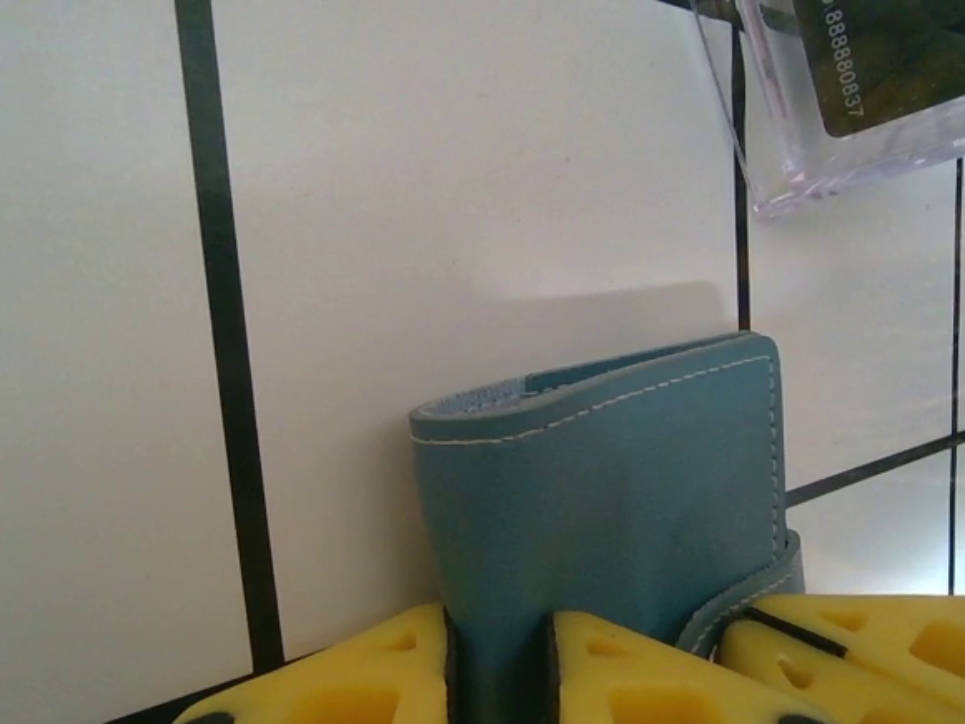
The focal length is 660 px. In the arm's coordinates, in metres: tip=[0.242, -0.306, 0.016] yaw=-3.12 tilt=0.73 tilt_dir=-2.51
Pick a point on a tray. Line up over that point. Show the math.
Tray: at (832, 167)
Spot straight below the gripper: (505, 643)
Offset right in the image ≈ 0.078 m
Offset up in the image ≈ 0.078 m
Image right, in the arm's axes = (cos(yaw), sin(yaw)) = (cos(-3.12), sin(-3.12)) = (-1.000, -0.022)
Image up, in the arm's axes = (-sin(yaw), cos(yaw)) = (0.022, -1.000)
Move = offset right × image right + offset up × image up = 0.078 × (-1.000, -0.022) + 0.078 × (0.022, -1.000) = (-0.076, -0.080) m
Goal = tip + move = (0.242, -0.306) + (-0.076, -0.080) = (0.166, -0.386) m
Length of the move = √((-0.076)² + (-0.080)²) = 0.110 m
Lined up already (within 0.02 m)? 0.110 ≥ 0.02, so no
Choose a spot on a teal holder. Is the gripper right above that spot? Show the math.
Teal holder: at (616, 500)
Spot straight below the gripper: (505, 643)
Offset right in the image ≈ 0.011 m
Offset up in the image ≈ 0.021 m
Image right, in the arm's axes = (cos(yaw), sin(yaw)) = (cos(-3.12), sin(-3.12)) = (-1.000, -0.022)
Image up, in the arm's axes = (-sin(yaw), cos(yaw)) = (0.022, -1.000)
Move = offset right × image right + offset up × image up = 0.011 × (-1.000, -0.022) + 0.021 × (0.022, -1.000) = (-0.011, -0.021) m
Goal = tip + move = (0.242, -0.306) + (-0.011, -0.021) = (0.231, -0.327) m
Length of the move = √((-0.011)² + (-0.021)²) = 0.024 m
Lined up (within 0.02 m)? 0.024 ≥ 0.02, so no
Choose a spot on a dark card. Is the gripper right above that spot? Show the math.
Dark card: at (899, 67)
Spot straight below the gripper: (505, 643)
Offset right in the image ≈ 0.078 m
Offset up in the image ≈ 0.094 m
Image right, in the arm's axes = (cos(yaw), sin(yaw)) = (cos(-3.12), sin(-3.12)) = (-1.000, -0.022)
Image up, in the arm's axes = (-sin(yaw), cos(yaw)) = (0.022, -1.000)
Move = offset right × image right + offset up × image up = 0.078 × (-1.000, -0.022) + 0.094 × (0.022, -1.000) = (-0.076, -0.096) m
Goal = tip + move = (0.242, -0.306) + (-0.076, -0.096) = (0.166, -0.402) m
Length of the move = √((-0.076)² + (-0.096)²) = 0.122 m
Lined up (within 0.02 m)? 0.122 ≥ 0.02, so no
